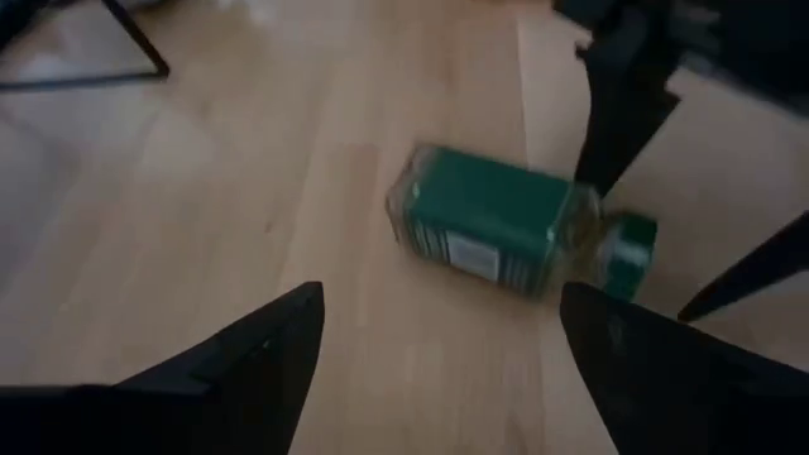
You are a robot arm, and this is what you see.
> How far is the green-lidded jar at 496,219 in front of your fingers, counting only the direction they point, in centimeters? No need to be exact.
About 6 centimetres
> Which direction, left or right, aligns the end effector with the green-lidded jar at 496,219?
Right
